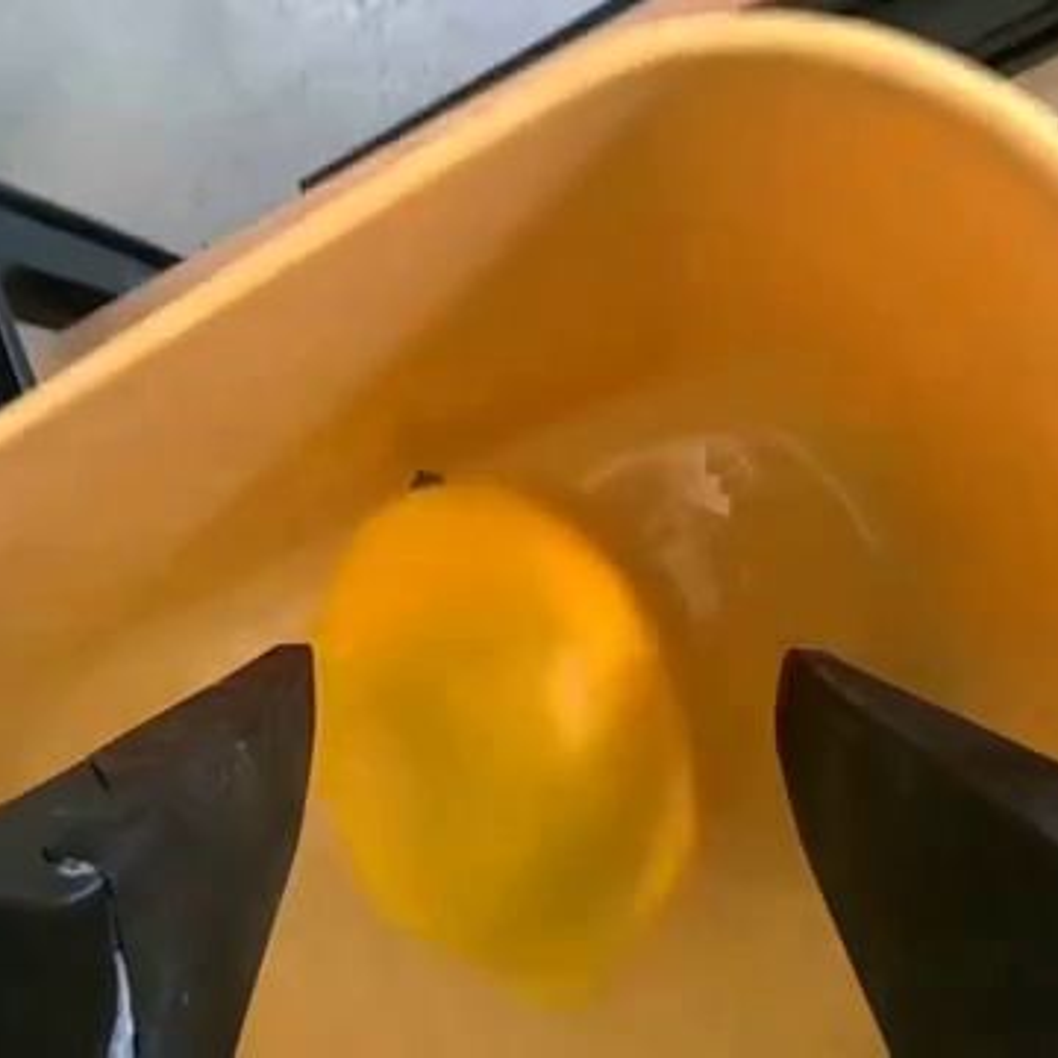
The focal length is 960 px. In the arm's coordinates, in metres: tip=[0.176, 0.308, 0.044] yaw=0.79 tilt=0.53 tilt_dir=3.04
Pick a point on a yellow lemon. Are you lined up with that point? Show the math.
Yellow lemon: at (504, 733)
Spot straight below the gripper: (556, 698)
Offset right in the picture ≈ -0.007 m
Offset up in the picture ≈ -0.004 m
Picture right, in the arm's axes = (cos(yaw), sin(yaw)) = (cos(0.79), sin(0.79)) = (0.704, 0.710)
Picture up, in the arm's axes = (-sin(yaw), cos(yaw)) = (-0.710, 0.704)
Move = offset right × picture right + offset up × picture up = -0.007 × (0.704, 0.710) + (-0.004) × (-0.710, 0.704) = (-0.002, -0.008) m
Target = tip + move = (0.176, 0.308) + (-0.002, -0.008) = (0.174, 0.300) m
Length of the move = √((-0.002)² + (-0.008)²) = 0.008 m
Lined up (within 0.02 m)? 0.008 < 0.02, so yes
